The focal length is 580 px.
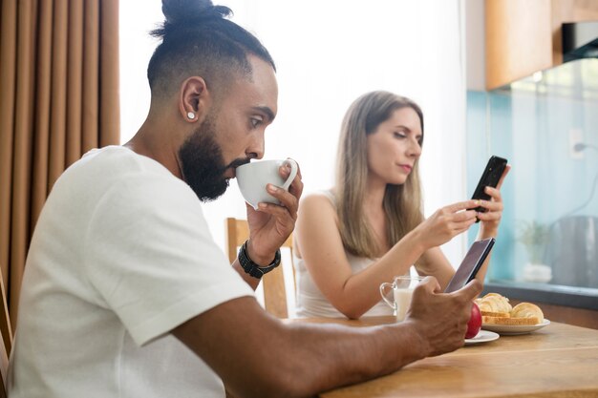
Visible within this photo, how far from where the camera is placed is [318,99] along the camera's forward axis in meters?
2.85

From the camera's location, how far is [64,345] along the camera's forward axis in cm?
73

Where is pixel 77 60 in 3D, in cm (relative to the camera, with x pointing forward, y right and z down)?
(227, -86, -54)

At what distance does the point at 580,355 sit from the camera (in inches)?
36.4

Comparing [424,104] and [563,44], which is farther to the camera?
[424,104]

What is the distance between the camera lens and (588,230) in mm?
2500

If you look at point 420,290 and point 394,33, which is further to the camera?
point 394,33

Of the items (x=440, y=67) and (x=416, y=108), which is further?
(x=440, y=67)

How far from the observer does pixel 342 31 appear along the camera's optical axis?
294cm

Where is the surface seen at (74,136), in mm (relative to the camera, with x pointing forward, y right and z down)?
(2266, -877, -246)

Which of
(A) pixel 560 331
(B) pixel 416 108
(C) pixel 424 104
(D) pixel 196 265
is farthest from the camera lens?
(C) pixel 424 104

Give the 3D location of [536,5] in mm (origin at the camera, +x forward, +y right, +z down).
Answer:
(2754, 1124, -919)

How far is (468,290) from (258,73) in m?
0.48

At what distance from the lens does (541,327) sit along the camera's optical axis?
3.81 ft

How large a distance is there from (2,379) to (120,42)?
6.38 ft

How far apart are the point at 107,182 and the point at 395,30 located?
262 centimetres

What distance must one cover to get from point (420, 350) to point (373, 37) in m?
2.47

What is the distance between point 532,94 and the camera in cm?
283

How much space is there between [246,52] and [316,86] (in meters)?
1.90

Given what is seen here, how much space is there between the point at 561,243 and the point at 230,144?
7.09ft

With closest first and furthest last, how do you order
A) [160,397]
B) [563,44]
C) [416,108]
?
[160,397] → [416,108] → [563,44]

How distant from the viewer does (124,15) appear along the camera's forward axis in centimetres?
249

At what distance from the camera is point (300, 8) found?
284 cm
